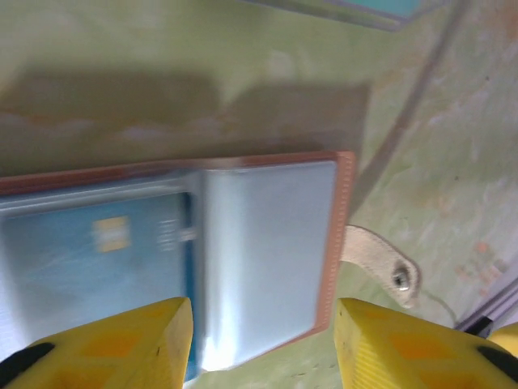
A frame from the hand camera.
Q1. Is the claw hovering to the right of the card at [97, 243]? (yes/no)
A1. yes

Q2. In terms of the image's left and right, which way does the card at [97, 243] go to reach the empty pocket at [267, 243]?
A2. right

